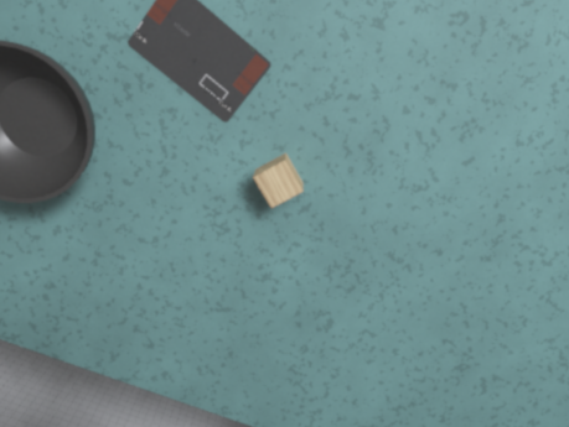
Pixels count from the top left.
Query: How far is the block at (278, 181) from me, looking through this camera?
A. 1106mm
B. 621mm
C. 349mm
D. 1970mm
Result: C
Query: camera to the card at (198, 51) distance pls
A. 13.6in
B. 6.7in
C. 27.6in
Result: A
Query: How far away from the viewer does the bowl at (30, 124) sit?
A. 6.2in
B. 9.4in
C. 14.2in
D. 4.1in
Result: C
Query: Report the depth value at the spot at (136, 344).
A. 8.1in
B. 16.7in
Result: B
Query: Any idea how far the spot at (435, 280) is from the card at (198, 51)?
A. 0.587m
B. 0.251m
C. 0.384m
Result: B
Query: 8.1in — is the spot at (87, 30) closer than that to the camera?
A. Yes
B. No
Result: B
